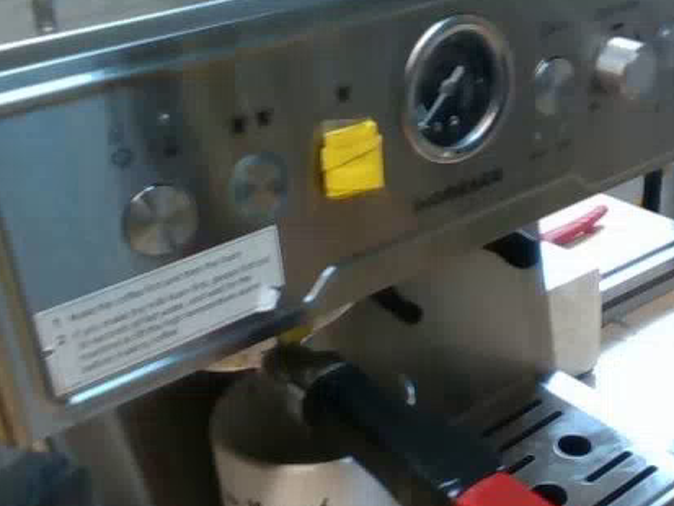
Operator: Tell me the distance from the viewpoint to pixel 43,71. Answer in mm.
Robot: 228 millimetres, roughly.
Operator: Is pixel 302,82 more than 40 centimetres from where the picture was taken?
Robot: no
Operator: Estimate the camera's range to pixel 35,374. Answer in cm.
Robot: 25.0 centimetres or so.
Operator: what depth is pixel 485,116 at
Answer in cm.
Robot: The camera is 31.5 centimetres from pixel 485,116.
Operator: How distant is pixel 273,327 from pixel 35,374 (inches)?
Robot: roughly 2.7 inches
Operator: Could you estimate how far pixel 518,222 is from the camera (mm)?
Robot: Somewhere near 340 millimetres.
